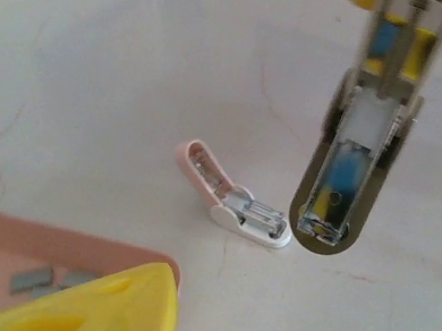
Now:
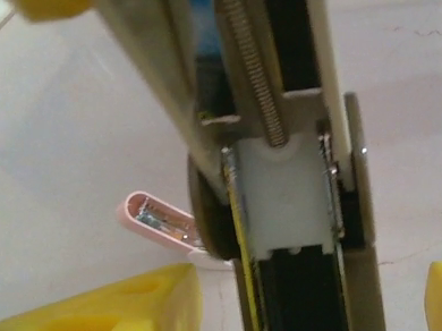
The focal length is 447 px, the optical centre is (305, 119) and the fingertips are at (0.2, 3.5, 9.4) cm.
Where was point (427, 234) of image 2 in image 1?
[404, 271]
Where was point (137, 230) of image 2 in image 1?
[185, 170]
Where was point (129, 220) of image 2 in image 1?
[184, 160]
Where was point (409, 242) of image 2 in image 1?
[389, 270]
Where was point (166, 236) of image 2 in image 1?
[204, 184]
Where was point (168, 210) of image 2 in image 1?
[212, 165]
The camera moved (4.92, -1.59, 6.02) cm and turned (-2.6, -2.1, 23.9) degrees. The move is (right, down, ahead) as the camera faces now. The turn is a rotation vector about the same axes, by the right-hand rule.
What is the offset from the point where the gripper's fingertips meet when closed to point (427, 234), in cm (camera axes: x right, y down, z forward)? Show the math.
Match in image 1: (404, 271)
Lens distortion: small
Corrected for the turn = (404, 271) rotated by (2.6, 2.1, -23.9) degrees = (469, 195)
Parallax in x = 469 - 427 = 42 px
Pixels from centre = 469 - 305 = 164 px
Depth = (focal length * move right - pixels from centre * move ahead) / parallax = (447 * 4.92 - 164 * 6.02) / 42 = (2199.24 - 987.28) / 42 = 1211.96 / 42 = 28.9 cm
Right of the camera = (x - centre x) * depth / focal length = (427 - 305) * 28.9 / 447 = 7.9 cm
Down from the camera = (y - centre y) * depth / focal length = (234 - 119) * 28.9 / 447 = 7.4 cm
Offset = (right, down, depth) - fingertips = (7.9, 7.4, 28.9) - (0.2, 3.5, 9.4) = (7.7, 3.9, 19.5) cm
Between the fingers? no
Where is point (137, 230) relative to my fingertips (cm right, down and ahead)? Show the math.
Match in image 1: (185, 170)
Lens distortion: small
Corrected for the turn = (185, 170) rotated by (2.6, 2.1, -23.9) degrees = (229, 190)
Parallax in x = 229 - 137 = 92 px
Pixels from centre = 229 - 305 = -76 px
Depth = (focal length * move right - pixels from centre * move ahead) / parallax = (447 * 4.92 - (-76) * 6.02) / 92 = (2199.24 - (-457.52)) / 92 = 2656.76 / 92 = 28.9 cm
Right of the camera = (x - centre x) * depth / focal length = (137 - 305) * 28.9 / 447 = -10.9 cm
Down from the camera = (y - centre y) * depth / focal length = (230 - 119) * 28.9 / 447 = 7.2 cm
Offset = (right, down, depth) - fingertips = (-10.9, 7.2, 28.9) - (0.2, 3.5, 9.4) = (-11.1, 3.7, 19.5) cm
Between the fingers? no
